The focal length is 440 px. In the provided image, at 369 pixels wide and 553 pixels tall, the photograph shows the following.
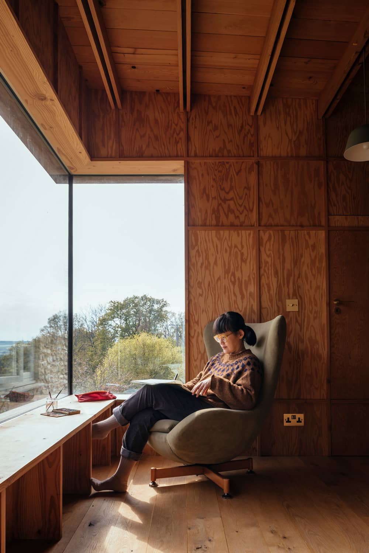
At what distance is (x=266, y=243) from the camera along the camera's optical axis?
358 centimetres

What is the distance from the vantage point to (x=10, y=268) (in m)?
2.49

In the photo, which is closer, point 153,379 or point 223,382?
point 223,382

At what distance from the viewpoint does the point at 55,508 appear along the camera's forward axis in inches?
80.7

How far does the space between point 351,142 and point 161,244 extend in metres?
1.78

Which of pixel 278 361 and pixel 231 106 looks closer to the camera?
pixel 278 361

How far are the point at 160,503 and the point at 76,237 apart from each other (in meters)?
2.29

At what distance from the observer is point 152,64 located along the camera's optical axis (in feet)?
10.9

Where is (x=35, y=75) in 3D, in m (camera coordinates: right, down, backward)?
(-0.82, -1.11, -2.40)

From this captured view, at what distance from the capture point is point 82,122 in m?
3.39

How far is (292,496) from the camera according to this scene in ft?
8.34

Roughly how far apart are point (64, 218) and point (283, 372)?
7.17 feet

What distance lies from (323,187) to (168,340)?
6.01 ft

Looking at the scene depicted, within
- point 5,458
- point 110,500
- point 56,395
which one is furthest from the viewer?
point 56,395

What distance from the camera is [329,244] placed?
11.7ft

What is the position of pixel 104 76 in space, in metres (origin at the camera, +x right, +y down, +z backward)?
(-0.58, -1.47, -3.21)

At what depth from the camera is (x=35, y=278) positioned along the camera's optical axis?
9.57 feet

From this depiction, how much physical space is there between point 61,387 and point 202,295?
52.6 inches

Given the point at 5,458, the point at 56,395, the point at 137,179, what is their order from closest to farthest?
1. the point at 5,458
2. the point at 56,395
3. the point at 137,179

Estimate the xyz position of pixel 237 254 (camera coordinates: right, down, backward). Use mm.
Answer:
(435, -182, -3574)

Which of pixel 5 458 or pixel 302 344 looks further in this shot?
pixel 302 344

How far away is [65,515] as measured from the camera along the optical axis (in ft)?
7.54

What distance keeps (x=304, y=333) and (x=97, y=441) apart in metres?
1.78
